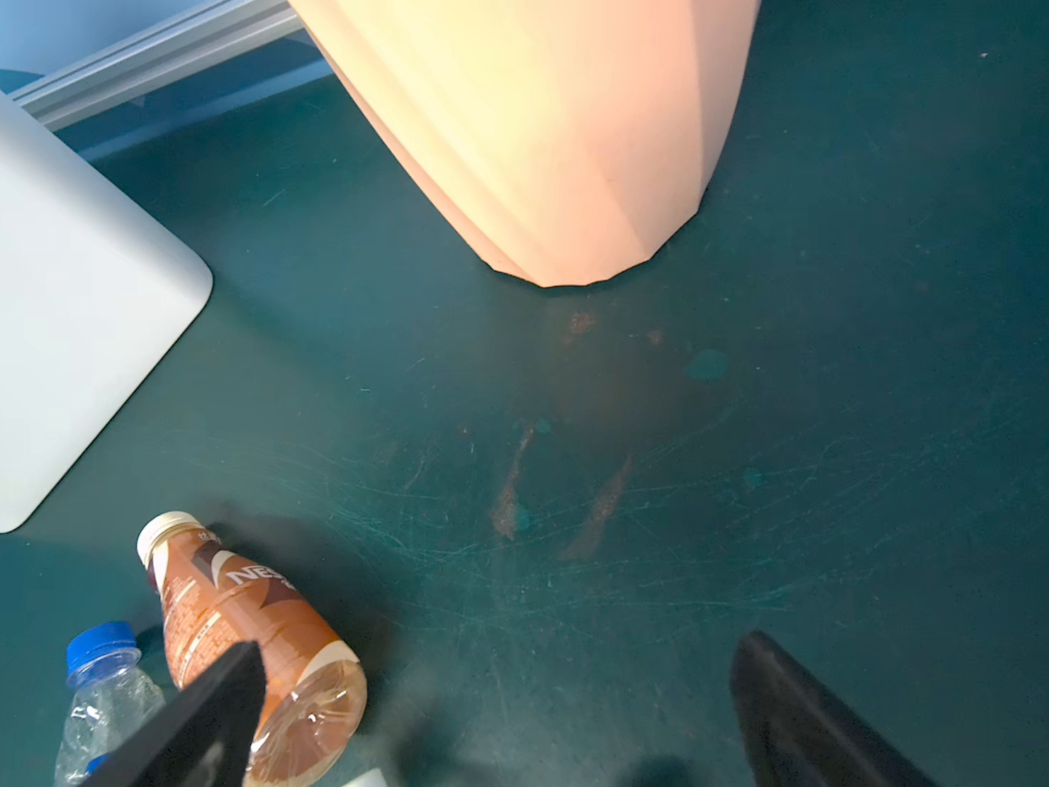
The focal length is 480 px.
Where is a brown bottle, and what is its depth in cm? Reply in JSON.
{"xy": [230, 600], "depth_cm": 20.9}
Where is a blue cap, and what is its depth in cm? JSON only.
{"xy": [102, 639], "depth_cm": 26.3}
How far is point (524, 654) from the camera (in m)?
0.214
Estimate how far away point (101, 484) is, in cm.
34.7
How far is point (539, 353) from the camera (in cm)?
26.6
